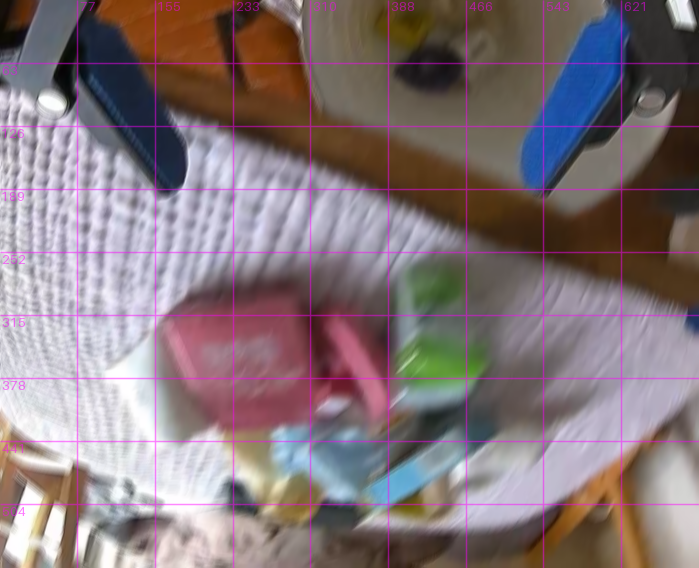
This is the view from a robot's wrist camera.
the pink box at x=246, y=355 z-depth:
18.0 cm
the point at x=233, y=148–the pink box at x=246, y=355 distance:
9.1 cm
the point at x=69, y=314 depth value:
19.5 cm
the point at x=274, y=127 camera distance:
14.2 cm
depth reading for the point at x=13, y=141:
12.9 cm
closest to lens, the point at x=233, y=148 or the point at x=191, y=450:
the point at x=233, y=148
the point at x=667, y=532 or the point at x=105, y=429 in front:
the point at x=105, y=429
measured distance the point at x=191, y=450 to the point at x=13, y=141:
25.3 cm
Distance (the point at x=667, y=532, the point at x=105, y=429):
185.5 cm
